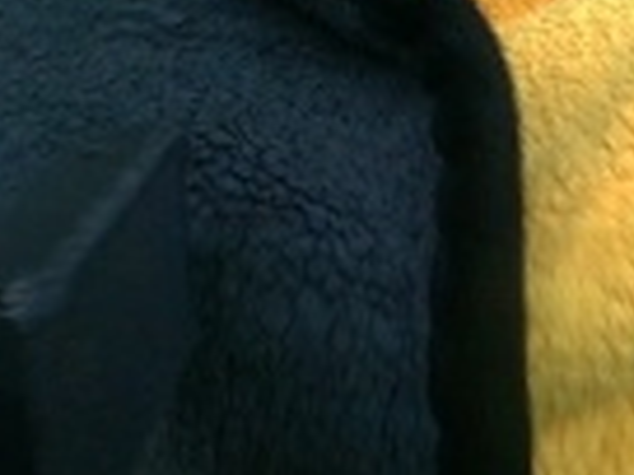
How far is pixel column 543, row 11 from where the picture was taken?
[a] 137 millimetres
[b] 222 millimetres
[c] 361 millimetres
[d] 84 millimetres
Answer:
a
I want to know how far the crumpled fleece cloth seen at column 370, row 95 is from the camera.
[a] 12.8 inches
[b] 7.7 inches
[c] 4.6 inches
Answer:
c
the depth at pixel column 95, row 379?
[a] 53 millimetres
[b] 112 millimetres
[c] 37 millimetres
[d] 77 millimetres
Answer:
d
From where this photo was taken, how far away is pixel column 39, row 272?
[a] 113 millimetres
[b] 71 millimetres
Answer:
b
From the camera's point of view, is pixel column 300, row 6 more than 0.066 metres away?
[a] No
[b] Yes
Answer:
b
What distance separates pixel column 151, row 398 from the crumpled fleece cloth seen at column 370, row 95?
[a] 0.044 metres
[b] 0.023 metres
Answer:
a
